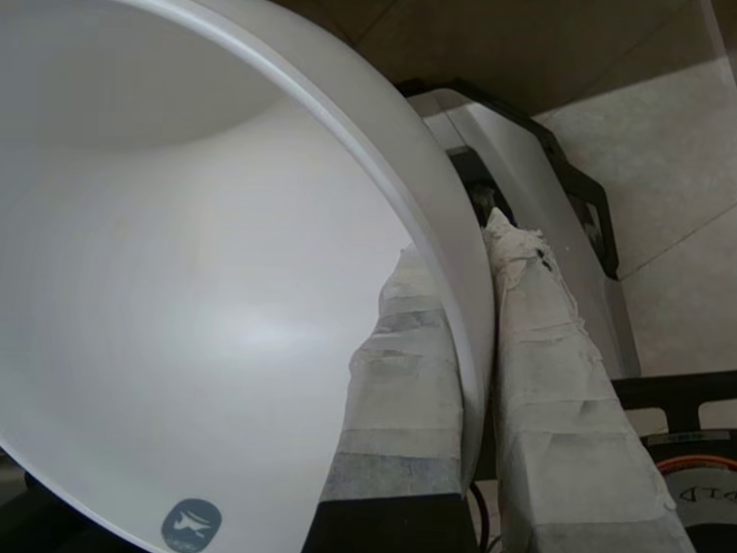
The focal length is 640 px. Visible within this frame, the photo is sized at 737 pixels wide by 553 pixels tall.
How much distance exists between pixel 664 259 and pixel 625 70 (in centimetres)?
35.6

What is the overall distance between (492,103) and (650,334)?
24.47 inches

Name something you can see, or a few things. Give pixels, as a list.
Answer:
- dish [129,268]

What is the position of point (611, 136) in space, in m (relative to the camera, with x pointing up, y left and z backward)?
(0.246, -0.428, -1.083)

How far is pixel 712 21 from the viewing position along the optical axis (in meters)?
0.960

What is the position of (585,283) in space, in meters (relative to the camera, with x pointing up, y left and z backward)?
(-0.011, -0.332, -0.941)

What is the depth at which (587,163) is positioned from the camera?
1110 millimetres

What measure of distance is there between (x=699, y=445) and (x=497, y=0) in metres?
0.906

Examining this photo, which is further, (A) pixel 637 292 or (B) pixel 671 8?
(A) pixel 637 292

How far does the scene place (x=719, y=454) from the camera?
1.058 ft

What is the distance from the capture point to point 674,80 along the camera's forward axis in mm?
1015

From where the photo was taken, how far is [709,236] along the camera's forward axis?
110.6cm

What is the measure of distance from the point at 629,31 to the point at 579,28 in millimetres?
80

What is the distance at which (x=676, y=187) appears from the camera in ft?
3.565

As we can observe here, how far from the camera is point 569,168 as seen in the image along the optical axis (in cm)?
92.6

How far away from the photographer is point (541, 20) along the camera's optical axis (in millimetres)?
1038
